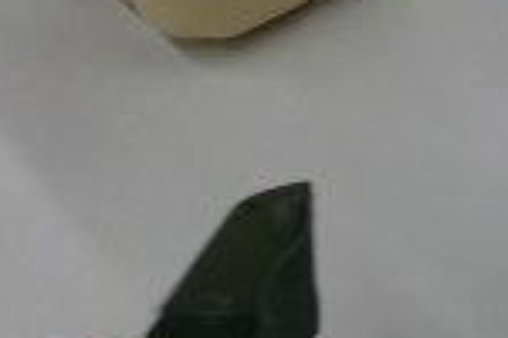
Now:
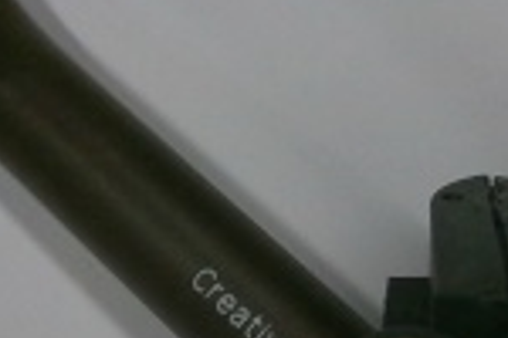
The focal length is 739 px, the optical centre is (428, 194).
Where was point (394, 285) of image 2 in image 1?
on the gripper
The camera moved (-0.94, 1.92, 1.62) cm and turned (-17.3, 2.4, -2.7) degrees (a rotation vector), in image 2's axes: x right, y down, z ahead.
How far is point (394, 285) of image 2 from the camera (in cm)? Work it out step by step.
Same point in image 1: it moves with the camera, so can't triangulate
Depth ≈ 8.6 cm
